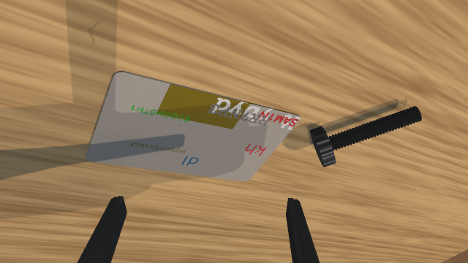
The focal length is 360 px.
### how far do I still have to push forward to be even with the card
Roughly 3.9 centimeters

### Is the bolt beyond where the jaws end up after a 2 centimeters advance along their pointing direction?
Yes

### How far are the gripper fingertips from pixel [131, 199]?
Roughly 7.8 centimeters

